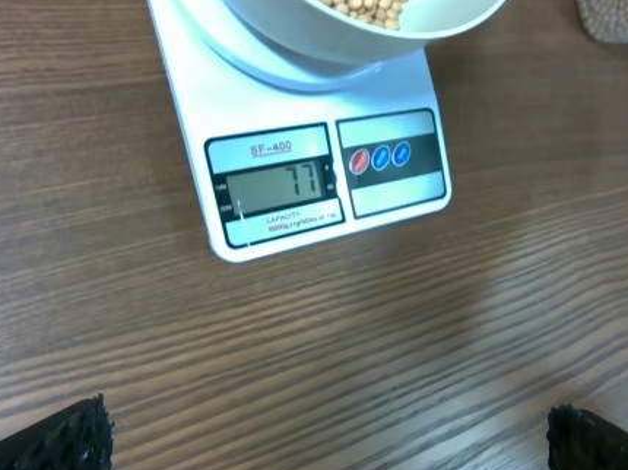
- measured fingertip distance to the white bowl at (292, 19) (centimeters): 16
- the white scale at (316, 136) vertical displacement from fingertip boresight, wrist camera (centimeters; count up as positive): +2
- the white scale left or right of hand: left
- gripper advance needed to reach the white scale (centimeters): 19
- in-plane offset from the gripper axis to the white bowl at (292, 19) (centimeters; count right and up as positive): (-2, +8)
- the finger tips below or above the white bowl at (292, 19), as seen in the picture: below
